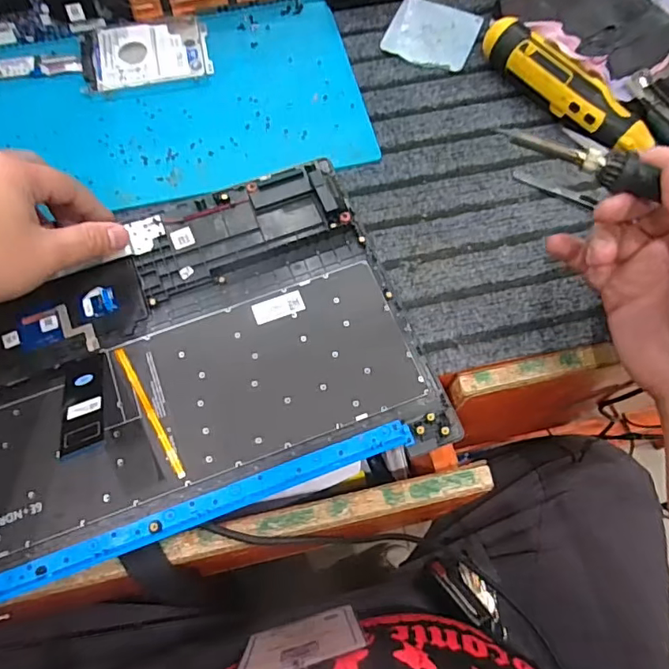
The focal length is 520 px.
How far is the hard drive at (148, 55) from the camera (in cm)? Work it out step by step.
Opposite edges: (83, 63), (207, 44)
True size ≈ 11.1 cm
Size in the image = √((207 - 83)² + (63 - 44)²) = 125 px
Depth = focal length · true size / size in the image = 520 · 11.1 / 125 = 46.2 cm
